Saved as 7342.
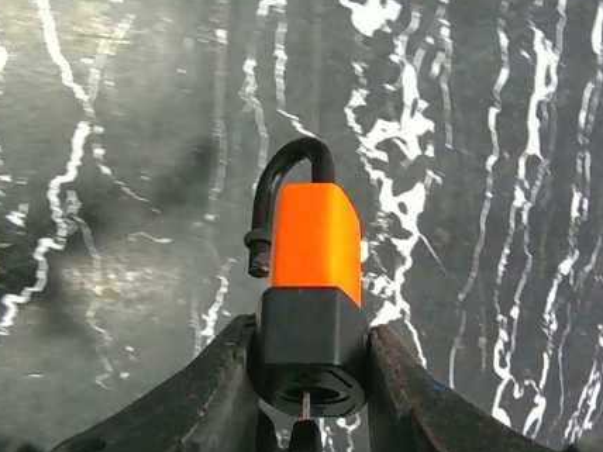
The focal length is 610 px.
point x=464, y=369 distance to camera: 12.9 inches
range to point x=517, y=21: 11.7 inches
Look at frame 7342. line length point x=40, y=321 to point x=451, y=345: 8.3 inches
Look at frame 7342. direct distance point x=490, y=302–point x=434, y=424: 10.4 inches
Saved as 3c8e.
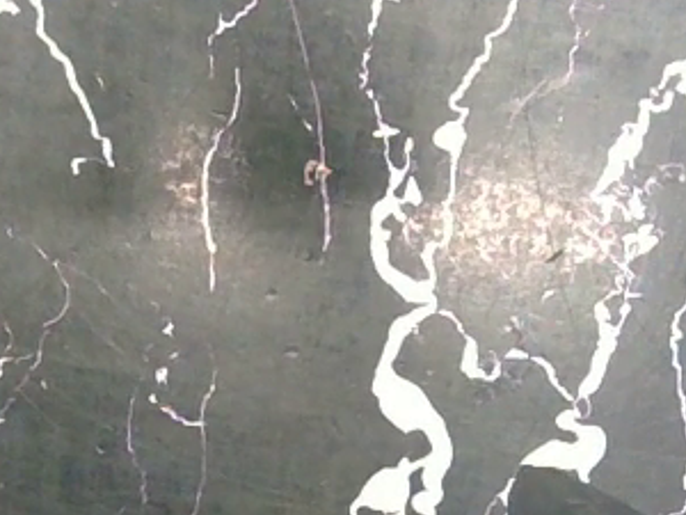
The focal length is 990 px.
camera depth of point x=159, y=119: 9.2 inches
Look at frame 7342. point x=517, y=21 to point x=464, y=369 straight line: 7.1 inches
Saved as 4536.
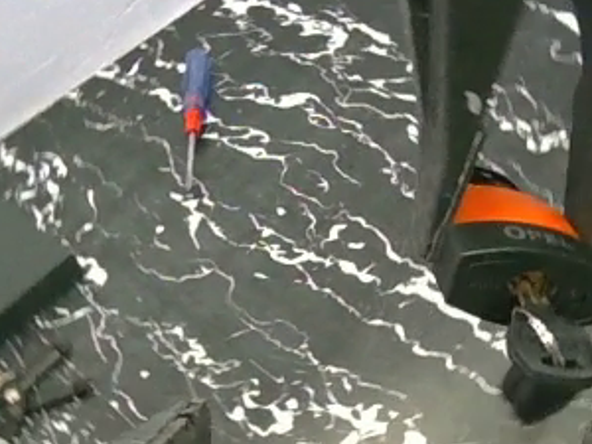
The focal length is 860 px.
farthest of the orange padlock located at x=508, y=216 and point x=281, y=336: Point x=281, y=336
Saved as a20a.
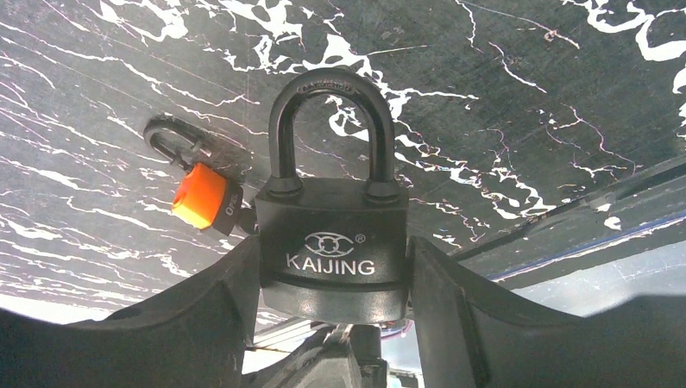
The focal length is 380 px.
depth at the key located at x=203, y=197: 10.3 inches
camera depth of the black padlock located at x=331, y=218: 4.9 inches
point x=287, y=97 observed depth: 4.6 inches
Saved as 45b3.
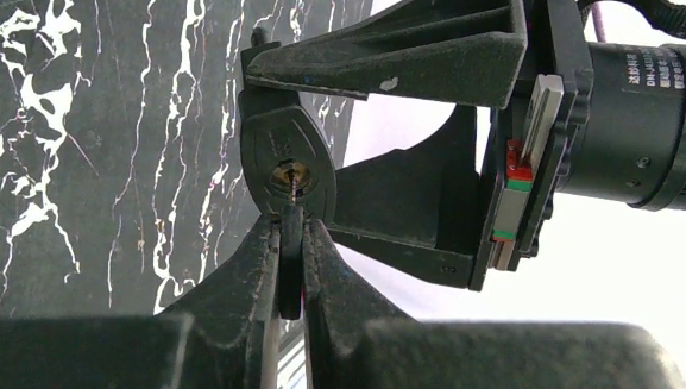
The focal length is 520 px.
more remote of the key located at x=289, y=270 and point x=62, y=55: Point x=62, y=55
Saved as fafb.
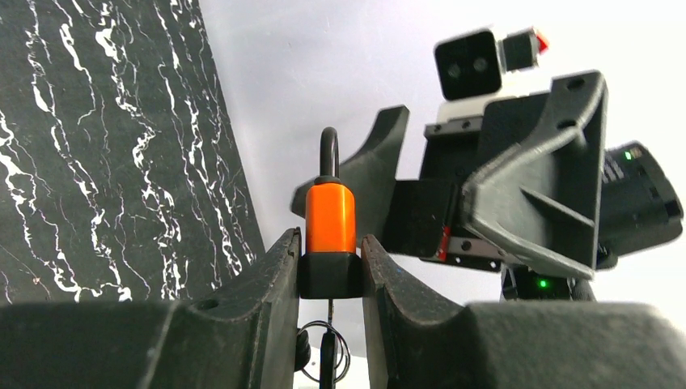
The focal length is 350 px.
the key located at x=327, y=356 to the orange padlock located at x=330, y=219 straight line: 2.0 inches
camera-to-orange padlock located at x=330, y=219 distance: 5.0 inches
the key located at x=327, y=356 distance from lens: 5.1 inches
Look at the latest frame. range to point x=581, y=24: 21.0 inches
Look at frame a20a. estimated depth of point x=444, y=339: 3.7 inches
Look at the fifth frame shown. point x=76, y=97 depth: 8.8 inches
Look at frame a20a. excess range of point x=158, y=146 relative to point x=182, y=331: 7.4 inches
